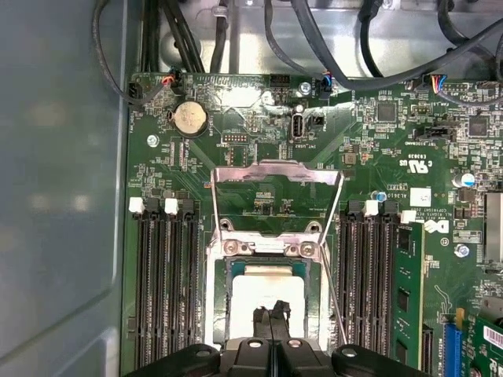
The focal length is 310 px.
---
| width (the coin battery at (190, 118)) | 23 millimetres |
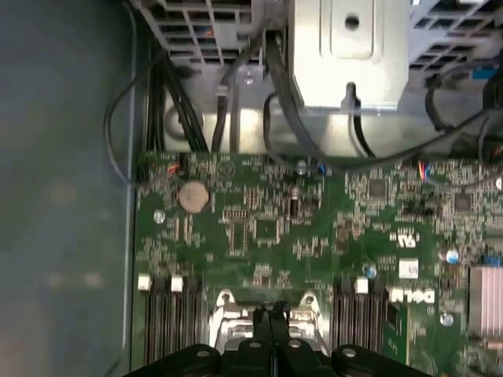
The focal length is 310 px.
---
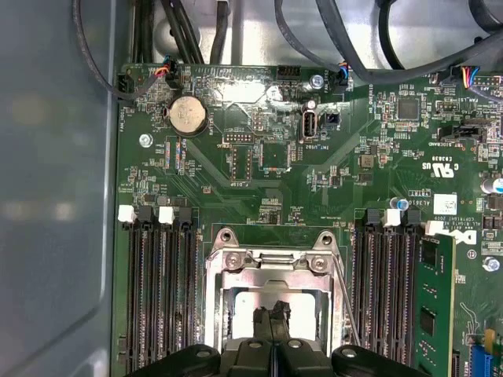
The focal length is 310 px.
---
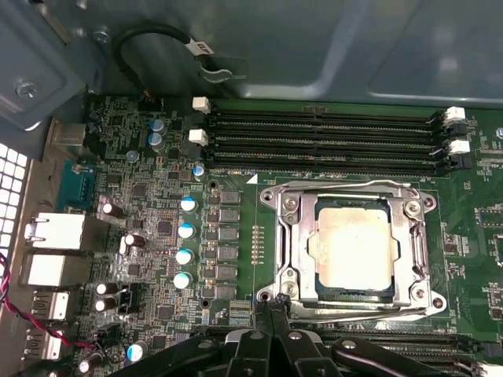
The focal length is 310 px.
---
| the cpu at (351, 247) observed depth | 169 millimetres |
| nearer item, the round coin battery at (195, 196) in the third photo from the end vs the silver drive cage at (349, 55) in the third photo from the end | the silver drive cage |
